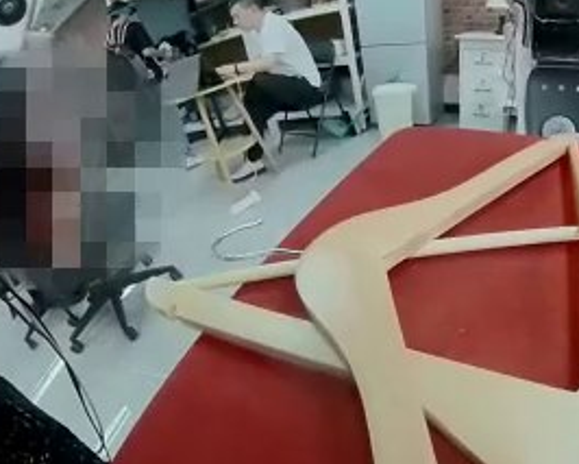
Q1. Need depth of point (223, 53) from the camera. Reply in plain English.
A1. From where the picture was taken, point (223, 53) is about 3.73 m away.

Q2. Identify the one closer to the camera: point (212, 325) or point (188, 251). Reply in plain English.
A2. Checking point (212, 325) against point (188, 251), the one with less depth is point (212, 325).

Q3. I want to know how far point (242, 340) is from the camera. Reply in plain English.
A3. In camera coordinates, point (242, 340) has a depth of 0.18 m.

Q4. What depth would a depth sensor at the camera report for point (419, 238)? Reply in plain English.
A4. The distance between the lens and point (419, 238) is 0.18 m.

